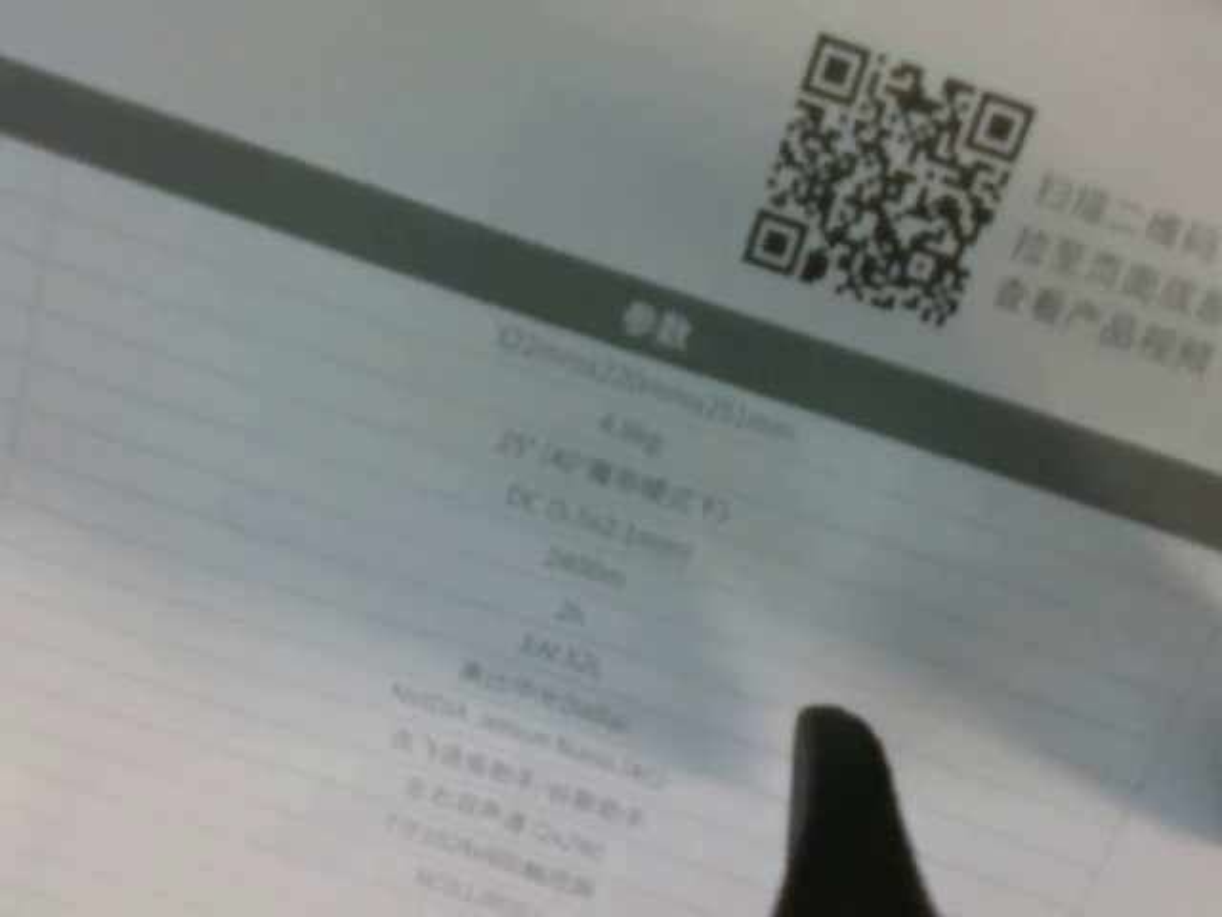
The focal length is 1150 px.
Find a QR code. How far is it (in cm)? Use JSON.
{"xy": [888, 180], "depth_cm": 11.9}
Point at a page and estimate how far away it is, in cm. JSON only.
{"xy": [447, 533], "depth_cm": 13.2}
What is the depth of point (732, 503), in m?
0.129
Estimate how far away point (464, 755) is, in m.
0.137
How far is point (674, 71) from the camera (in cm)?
12.0
